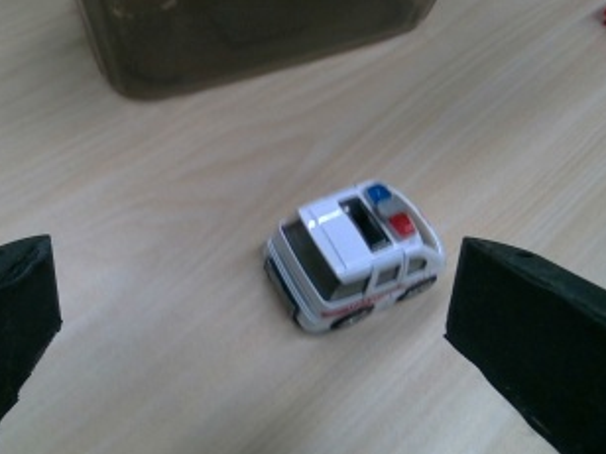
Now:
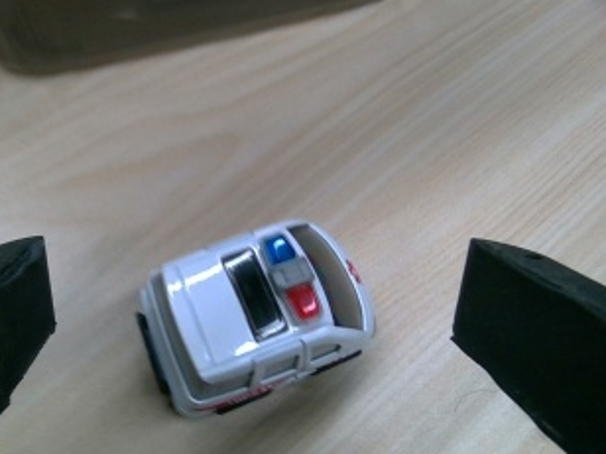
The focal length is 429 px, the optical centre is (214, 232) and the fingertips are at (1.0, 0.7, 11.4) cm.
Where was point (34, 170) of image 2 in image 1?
[160, 167]
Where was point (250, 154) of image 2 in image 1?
[324, 148]
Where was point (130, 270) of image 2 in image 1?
[248, 234]
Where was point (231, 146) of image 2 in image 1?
[309, 144]
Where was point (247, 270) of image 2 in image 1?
[358, 208]
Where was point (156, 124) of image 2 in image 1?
[249, 131]
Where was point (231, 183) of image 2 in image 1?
[312, 171]
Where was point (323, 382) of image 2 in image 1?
[403, 311]
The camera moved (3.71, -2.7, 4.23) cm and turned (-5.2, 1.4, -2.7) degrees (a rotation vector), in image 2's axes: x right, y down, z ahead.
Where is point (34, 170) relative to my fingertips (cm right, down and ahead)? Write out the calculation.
Same point in image 1: (160, 167)
Lens distortion: small
With the camera's turn undone = (160, 167) rotated by (5.2, -1.4, 2.7) degrees = (152, 123)
Shift in x = 152 − 34 = 118 px
Pixels from centre = 152 − 214 = -62 px
Depth = (focal length × move right − pixels from centre × move ahead) ÷ shift = (429 × 3.71 − (-62) × 4.23) ÷ 118 = (1591.59 − (-262.26)) ÷ 118 = 1853.85 ÷ 118 = 15.7 cm
Right of the camera = (x − centre x) × depth ÷ focal length = (34 − 214) × 15.7 ÷ 429 = -6.6 cm
Down from the camera = (y − centre y) × depth ÷ focal length = (170 − 232) × 15.7 ÷ 429 = -2.3 cm
From the fingertips = (right, down, depth) − fingertips = (-6.6, -2.3, 15.7) − (1.0, 0.7, 11.4) = (-7.6, -3.0, 4.3) cm
Would closing now pinch that exact spot? no
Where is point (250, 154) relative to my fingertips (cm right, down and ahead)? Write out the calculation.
Same point in image 1: (324, 148)
Lens distortion: small
With the camera's turn undone = (324, 148) rotated by (5.2, -1.4, 2.7) degrees = (320, 113)
Shift in x = 320 − 250 = 70 px
Pixels from centre = 320 − 214 = 106 px
Depth = (focal length × move right − pixels from centre × move ahead) ÷ shift = (429 × 3.71 − 106 × 4.23) ÷ 70 = (1591.59 − 448.38) ÷ 70 = 1143.21 ÷ 70 = 16.3 cm
Right of the camera = (x − centre x) × depth ÷ focal length = (250 − 214) × 16.3 ÷ 429 = 1.4 cm
Down from the camera = (y − centre y) × depth ÷ focal length = (154 − 232) × 16.3 ÷ 429 = -3.0 cm
From the fingertips = (right, down, depth) − fingertips = (1.4, -3.0, 16.3) − (1.0, 0.7, 11.4) = (0.4, -3.7, 4.9) cm
Would closing now pinch that exact spot? no
